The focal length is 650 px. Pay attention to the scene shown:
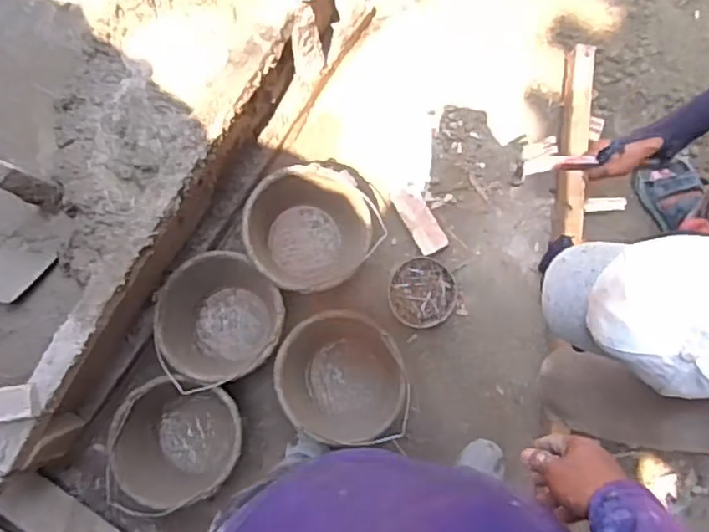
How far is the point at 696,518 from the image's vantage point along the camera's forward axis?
4.117 feet

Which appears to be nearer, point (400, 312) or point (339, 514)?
point (339, 514)

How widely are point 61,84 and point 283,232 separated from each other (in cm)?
56.2

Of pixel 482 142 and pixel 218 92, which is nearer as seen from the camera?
pixel 218 92

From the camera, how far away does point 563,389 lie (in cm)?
105.4

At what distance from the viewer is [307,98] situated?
131.7 cm

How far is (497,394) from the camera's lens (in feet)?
4.28

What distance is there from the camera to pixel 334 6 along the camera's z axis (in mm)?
1280

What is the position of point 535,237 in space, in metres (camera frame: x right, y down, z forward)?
(0.373, -0.059, 1.335)

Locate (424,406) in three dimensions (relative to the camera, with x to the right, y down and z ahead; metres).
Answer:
(0.137, 0.276, 1.270)

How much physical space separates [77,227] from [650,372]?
3.585 feet

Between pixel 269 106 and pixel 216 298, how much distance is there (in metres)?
0.40

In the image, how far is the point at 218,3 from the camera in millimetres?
1288

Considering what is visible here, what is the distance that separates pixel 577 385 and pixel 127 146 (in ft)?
2.99

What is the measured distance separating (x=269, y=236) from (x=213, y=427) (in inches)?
16.03

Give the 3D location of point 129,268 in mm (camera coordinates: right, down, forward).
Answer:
(-355, 3, 1021)

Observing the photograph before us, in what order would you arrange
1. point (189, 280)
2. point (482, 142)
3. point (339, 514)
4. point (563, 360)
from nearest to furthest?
point (339, 514) < point (563, 360) < point (189, 280) < point (482, 142)

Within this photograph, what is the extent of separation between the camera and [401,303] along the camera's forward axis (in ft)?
4.20

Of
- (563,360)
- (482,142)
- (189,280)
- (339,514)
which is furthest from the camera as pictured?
(482,142)

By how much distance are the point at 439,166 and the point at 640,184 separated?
1.325 feet

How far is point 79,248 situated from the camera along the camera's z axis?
1275 mm

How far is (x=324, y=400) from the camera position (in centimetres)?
131.0

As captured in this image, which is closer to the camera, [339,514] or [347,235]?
[339,514]
